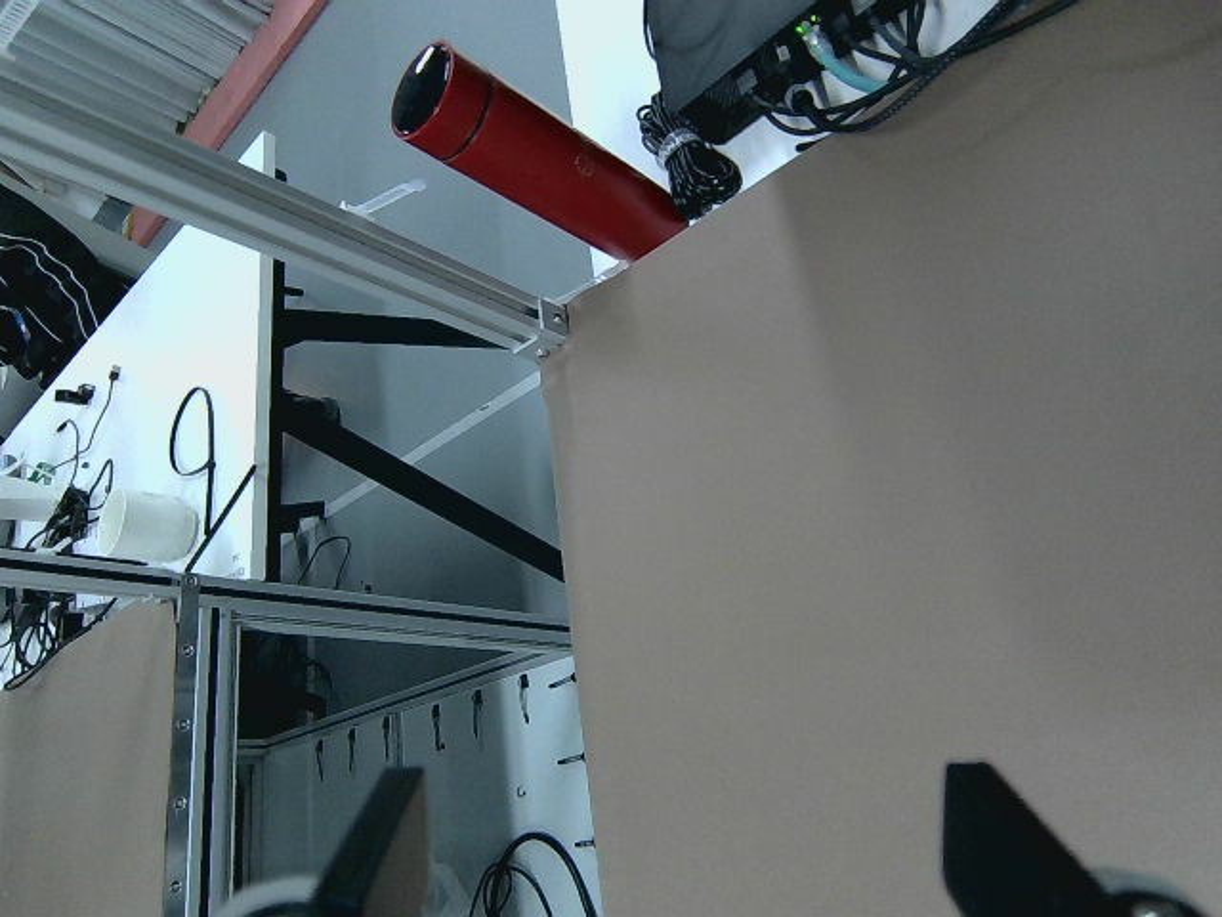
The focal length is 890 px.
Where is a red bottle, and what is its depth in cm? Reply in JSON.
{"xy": [535, 165], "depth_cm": 61.2}
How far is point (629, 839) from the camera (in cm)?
57.1
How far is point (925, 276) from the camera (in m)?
0.488
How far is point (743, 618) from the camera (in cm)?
54.1
